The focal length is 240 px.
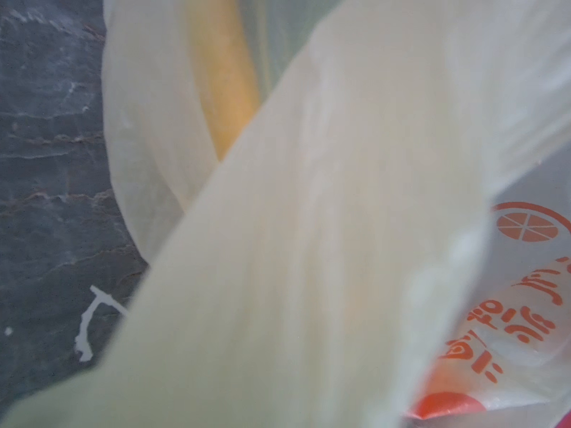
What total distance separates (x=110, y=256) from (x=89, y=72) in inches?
2.69

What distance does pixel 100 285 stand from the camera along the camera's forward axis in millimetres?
91

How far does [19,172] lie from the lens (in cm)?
8.0

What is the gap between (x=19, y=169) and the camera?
0.08 meters

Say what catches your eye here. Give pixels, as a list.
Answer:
- bag (304, 222)

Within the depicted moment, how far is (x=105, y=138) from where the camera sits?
0.09 m

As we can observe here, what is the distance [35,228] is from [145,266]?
3.8 centimetres

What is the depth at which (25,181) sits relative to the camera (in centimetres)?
8.0

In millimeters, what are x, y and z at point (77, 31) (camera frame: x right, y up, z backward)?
(-82, 67, -88)

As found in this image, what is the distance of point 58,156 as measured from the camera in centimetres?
8.5

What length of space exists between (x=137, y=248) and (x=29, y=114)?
5.8 centimetres

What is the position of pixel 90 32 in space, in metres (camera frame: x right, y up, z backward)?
(-0.078, 0.068, -0.090)

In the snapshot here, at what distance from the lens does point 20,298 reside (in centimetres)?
8.0

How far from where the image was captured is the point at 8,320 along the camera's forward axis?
78 mm

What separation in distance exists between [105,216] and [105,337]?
44 mm
